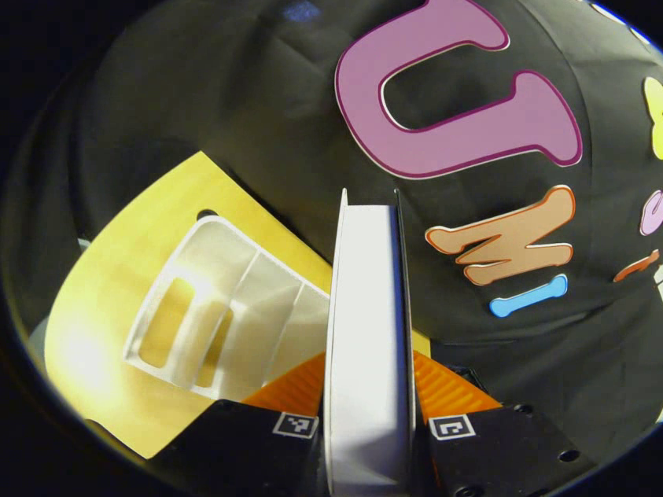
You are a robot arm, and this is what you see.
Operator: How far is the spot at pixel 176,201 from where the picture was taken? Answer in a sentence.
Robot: The spot at pixel 176,201 lies at roughly 0.437 metres from the camera.
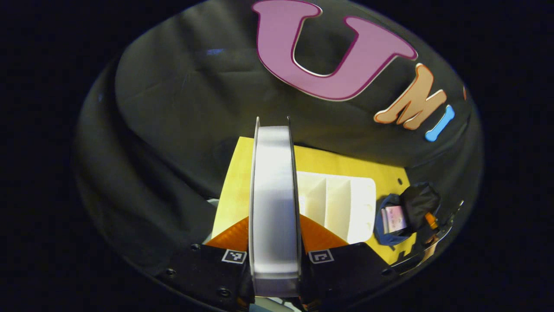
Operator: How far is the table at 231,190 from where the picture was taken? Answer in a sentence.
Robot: The table at 231,190 lies at roughly 0.462 metres from the camera.
